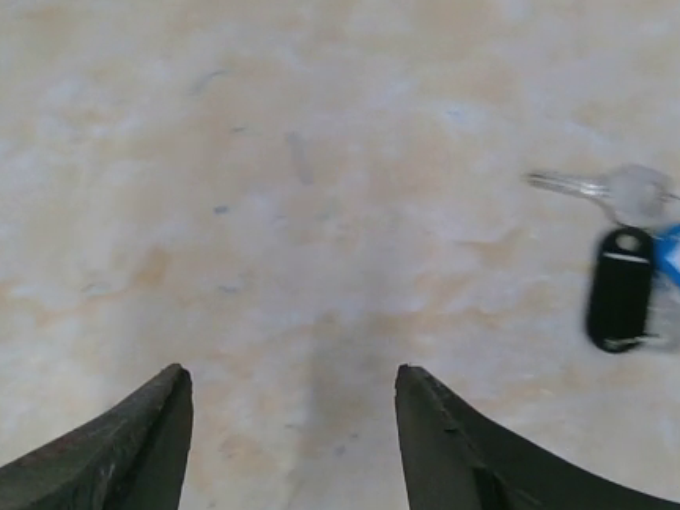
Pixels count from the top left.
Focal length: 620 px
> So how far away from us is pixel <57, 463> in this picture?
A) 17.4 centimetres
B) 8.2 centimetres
B)
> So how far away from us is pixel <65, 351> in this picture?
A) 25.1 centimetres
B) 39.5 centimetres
A)
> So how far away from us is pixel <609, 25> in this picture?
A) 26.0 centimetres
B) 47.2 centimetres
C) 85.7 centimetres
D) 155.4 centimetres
A)
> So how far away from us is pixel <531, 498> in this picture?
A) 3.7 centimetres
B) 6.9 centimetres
B)
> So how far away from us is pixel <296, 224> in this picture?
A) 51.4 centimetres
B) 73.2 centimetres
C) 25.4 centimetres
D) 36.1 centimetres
C)
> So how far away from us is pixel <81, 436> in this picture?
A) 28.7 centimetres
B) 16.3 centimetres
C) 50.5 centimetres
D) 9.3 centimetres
D)
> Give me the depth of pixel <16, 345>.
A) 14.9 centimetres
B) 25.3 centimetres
B)
